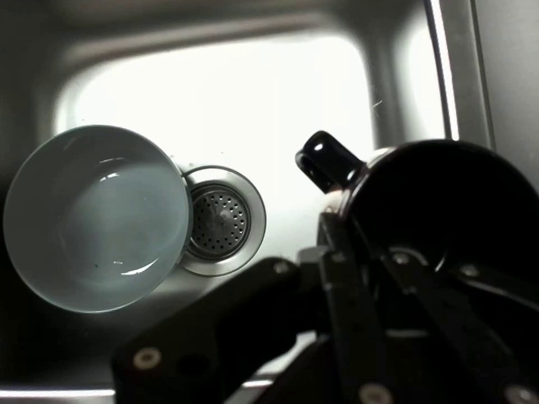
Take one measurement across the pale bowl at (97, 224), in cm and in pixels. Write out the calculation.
True size ≈ 18.0 cm
Edge pixels: (40, 296), (150, 141)
Apparent size = sqrt((150 - 40)^2 + (296 - 141)^2) = 190 px
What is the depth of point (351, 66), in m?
0.436
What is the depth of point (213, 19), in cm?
45.3
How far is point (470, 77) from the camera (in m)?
0.285
